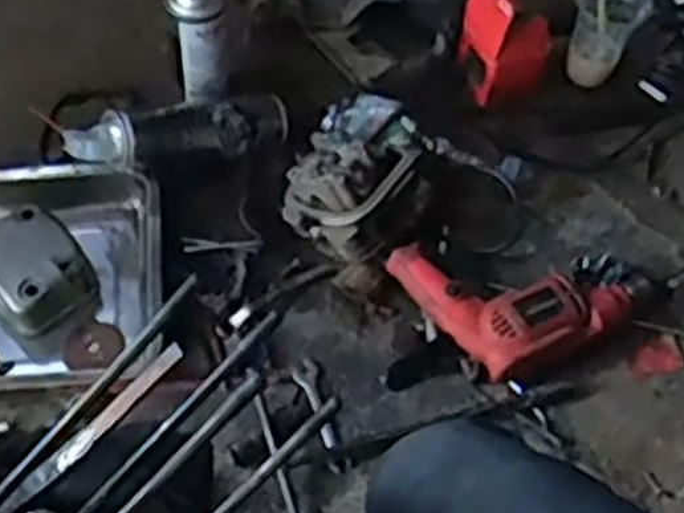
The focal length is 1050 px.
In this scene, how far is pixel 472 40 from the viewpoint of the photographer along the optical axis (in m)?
1.257

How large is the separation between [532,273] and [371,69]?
0.304m

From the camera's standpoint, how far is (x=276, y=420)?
0.994 metres

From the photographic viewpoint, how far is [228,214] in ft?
3.930

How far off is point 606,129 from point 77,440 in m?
0.945

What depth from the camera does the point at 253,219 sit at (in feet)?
3.747

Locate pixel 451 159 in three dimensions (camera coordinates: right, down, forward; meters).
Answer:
(0.119, -0.104, 1.161)

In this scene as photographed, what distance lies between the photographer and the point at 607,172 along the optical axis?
1.207 meters

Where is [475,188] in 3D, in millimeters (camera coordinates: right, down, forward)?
(146, -73, 1169)

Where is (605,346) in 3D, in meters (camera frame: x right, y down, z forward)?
(0.269, 0.094, 1.076)

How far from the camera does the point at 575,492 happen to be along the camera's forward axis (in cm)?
62.7

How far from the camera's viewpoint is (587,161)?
47.88 inches

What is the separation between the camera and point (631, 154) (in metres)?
1.220

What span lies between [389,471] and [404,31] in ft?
2.526

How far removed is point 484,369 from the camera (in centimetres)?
103.5
